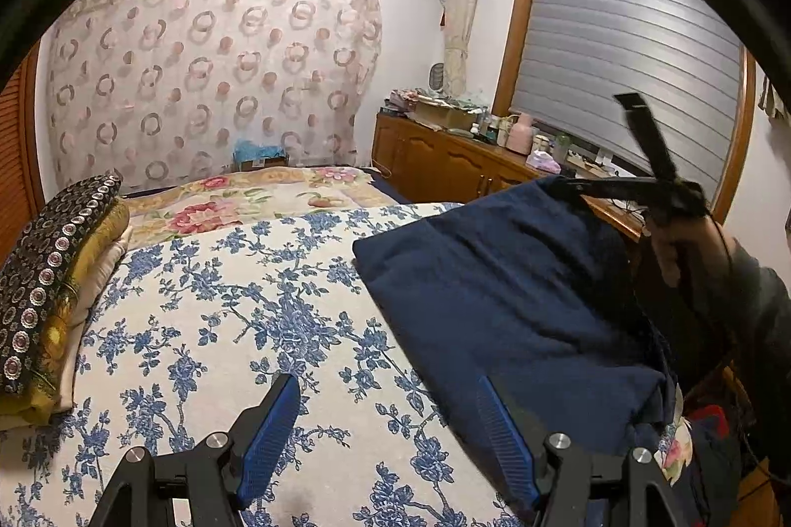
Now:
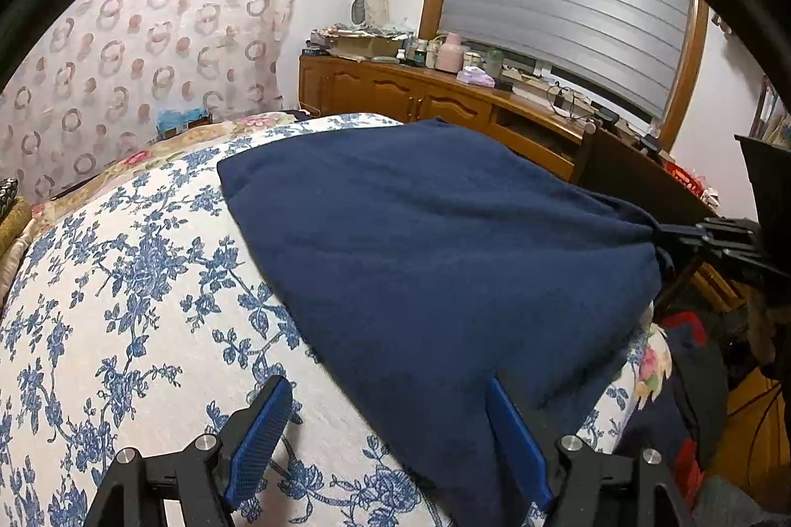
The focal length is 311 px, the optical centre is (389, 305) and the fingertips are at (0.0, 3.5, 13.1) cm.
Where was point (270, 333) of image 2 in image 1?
[425, 413]
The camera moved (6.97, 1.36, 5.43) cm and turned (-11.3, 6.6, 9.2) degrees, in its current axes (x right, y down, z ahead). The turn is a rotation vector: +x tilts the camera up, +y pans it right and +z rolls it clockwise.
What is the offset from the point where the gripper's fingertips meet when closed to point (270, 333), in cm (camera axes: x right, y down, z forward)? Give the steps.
In image 1: (425, 413)
Lens distortion: too large to triangulate
Depth by eye ≈ 15.1 cm
Right of the camera ≈ -6.1 cm
Down from the camera ≈ 1.5 cm
Offset = (right, down, depth) - fingertips = (-6.1, 1.5, 15.1) - (0.0, 3.5, 13.1) = (-6.1, -2.0, 2.0) cm
If I closed now, would that point be between the fingertips? no
